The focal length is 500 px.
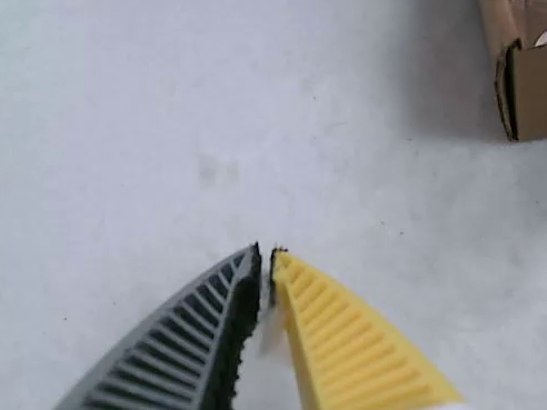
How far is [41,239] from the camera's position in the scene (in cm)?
26.3

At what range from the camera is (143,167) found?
9.91 inches

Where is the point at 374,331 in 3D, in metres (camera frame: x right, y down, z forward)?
(0.021, 0.027, 0.105)

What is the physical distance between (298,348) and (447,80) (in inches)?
5.27

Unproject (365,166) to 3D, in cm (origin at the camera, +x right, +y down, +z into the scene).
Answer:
(3.6, -1.5, 19.5)

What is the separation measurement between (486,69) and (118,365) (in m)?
0.167

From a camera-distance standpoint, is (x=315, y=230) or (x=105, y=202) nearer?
(x=315, y=230)

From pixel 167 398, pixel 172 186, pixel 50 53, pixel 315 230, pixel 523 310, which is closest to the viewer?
pixel 167 398

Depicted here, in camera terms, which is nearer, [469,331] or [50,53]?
[469,331]

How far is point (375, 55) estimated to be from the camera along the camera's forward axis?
217mm

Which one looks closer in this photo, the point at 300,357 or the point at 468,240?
the point at 300,357

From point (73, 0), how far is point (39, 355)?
0.823 feet

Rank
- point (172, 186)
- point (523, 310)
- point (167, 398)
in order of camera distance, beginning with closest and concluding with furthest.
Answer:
point (167, 398), point (523, 310), point (172, 186)

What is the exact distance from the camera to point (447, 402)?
8.5 cm

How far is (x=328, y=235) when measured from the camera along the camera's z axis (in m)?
0.190

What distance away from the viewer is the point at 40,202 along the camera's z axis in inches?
10.89

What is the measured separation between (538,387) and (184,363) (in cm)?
10.3

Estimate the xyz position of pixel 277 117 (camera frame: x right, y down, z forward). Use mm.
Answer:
(2, -40, 227)

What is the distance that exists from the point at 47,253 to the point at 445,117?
0.199 metres

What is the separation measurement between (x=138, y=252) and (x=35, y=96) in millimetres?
163

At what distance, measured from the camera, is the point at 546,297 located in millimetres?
148

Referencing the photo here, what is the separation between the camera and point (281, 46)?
0.805 feet

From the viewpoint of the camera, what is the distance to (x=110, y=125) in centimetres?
27.9
